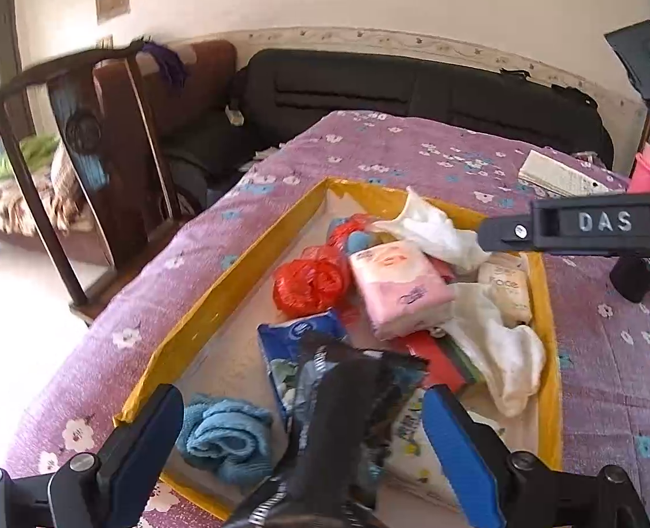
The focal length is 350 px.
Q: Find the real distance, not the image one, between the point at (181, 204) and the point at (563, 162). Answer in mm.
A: About 1313 millimetres
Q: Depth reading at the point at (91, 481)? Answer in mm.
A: About 56 millimetres
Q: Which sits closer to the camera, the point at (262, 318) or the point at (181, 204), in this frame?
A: The point at (262, 318)
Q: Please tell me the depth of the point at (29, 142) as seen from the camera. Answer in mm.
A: About 1612 millimetres
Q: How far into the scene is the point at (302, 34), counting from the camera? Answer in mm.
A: About 1579 millimetres
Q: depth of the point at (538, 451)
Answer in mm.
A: About 159 millimetres
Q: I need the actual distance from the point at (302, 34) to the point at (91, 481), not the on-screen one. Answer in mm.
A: About 1977 millimetres
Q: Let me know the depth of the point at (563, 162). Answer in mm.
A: About 631 millimetres
